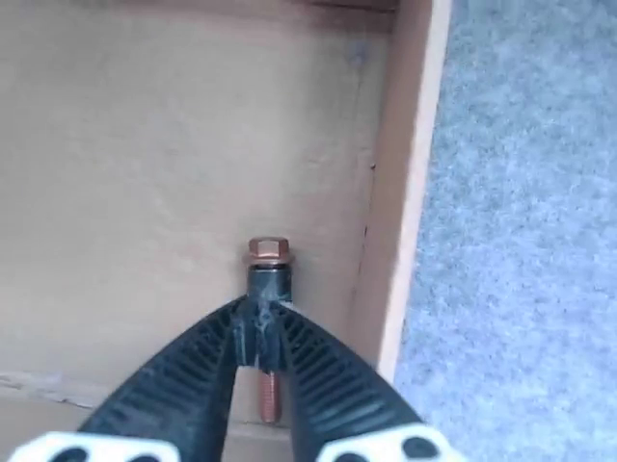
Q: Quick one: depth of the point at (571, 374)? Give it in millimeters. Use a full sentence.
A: The point at (571, 374) has a depth from the camera of 181 mm.
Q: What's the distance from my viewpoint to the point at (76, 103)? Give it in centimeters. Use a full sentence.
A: The camera sees the point at (76, 103) at a depth of 19.7 cm.
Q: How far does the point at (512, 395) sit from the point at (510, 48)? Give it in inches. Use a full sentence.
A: The actual distance between the point at (510, 48) and the point at (512, 395) is close to 5.7 in.
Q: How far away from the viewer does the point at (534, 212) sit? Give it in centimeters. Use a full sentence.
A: The estimated depth of the point at (534, 212) from the camera is 18.4 cm.
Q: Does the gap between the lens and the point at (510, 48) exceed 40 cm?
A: No.
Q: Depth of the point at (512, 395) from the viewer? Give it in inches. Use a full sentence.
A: The point at (512, 395) appears at a camera distance of 7.2 in.
